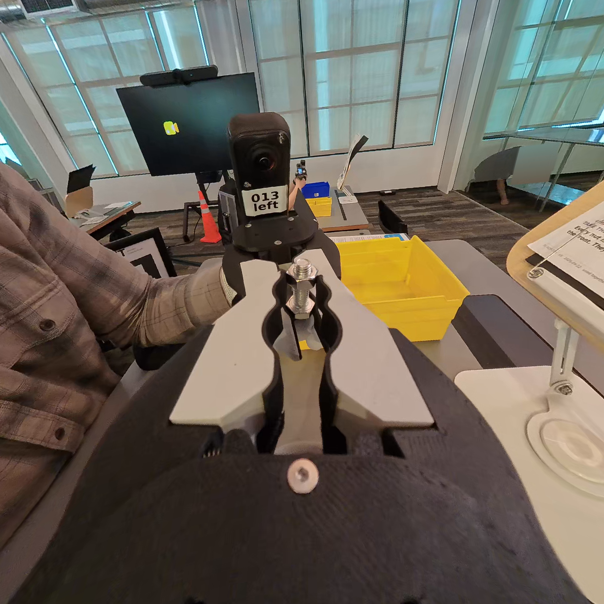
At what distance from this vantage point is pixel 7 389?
0.251m

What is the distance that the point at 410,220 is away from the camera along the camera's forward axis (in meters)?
3.789

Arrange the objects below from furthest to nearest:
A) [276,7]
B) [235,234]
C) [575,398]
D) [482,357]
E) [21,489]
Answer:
1. [276,7]
2. [482,357]
3. [575,398]
4. [21,489]
5. [235,234]

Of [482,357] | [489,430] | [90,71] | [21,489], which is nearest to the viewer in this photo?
[489,430]

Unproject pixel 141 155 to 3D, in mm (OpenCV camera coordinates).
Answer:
(-2906, -2639, 4576)

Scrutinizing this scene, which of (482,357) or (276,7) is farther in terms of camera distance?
(276,7)

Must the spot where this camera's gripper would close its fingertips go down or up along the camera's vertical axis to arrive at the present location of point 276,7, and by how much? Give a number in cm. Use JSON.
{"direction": "up", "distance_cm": 418.7}

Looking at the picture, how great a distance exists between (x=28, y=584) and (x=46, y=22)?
21.085 feet

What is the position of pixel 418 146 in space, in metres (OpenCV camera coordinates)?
(2.099, -2.804, 4.577)

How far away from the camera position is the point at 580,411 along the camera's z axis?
0.308m

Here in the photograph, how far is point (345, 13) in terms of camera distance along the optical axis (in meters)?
3.664

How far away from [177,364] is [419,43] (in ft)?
18.852

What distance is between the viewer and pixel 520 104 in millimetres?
4025

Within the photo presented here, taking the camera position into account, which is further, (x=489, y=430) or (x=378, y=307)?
(x=378, y=307)

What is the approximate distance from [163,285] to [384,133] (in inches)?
210.99

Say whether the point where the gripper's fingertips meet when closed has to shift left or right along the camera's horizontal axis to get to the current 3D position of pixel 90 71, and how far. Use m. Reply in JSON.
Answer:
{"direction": "left", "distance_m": 3.270}

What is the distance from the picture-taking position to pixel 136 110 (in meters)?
3.036

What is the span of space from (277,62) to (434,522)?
5472 mm

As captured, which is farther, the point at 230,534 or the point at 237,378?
the point at 237,378

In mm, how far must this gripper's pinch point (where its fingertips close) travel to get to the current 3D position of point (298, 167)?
2495

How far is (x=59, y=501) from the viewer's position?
286 mm

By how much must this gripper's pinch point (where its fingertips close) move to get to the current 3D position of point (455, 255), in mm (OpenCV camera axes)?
(396, -106, 502)

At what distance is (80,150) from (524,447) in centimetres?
660.5

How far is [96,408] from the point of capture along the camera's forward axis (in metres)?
0.357

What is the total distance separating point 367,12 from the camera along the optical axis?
3.657 metres

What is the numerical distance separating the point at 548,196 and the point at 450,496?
5048 millimetres

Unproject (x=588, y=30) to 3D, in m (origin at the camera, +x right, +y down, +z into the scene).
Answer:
(4.001, -3.798, 3.543)
